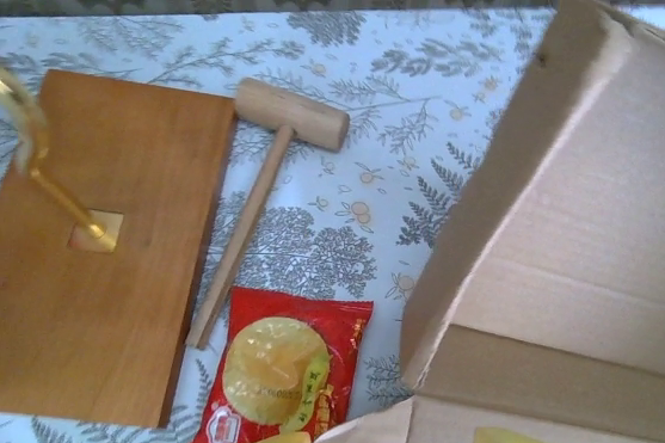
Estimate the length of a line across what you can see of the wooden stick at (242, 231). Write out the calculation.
Physical size ≈ 15.2 cm
Edges: (194, 347), (287, 126)
Apparent size = √((287 − 194)² + (347 − 126)²) = 240 px
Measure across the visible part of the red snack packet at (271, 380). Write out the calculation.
Physical size ≈ 7.7 cm
Edges: (217, 367), (349, 400)
Apparent size = √((349 − 217)² + (400 − 367)²) = 136 px
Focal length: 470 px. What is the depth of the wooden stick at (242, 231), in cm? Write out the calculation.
Distance from the camera = focal length × physical size / apparent size = 470 × 15.2 / 240 = 29.8 cm
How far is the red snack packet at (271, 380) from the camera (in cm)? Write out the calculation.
Distance from the camera = focal length × physical size / apparent size = 470 × 7.7 / 136 = 26.6 cm
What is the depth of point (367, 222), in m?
0.31
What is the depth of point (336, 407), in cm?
27.0
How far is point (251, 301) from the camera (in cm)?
27.7
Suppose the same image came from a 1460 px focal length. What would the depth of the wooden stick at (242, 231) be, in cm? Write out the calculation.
Distance from the camera = focal length × physical size / apparent size = 1460 × 15.2 / 240 = 92.5 cm
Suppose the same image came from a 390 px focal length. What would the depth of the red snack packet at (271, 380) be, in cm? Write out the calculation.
Distance from the camera = focal length × physical size / apparent size = 390 × 7.7 / 136 = 22.1 cm
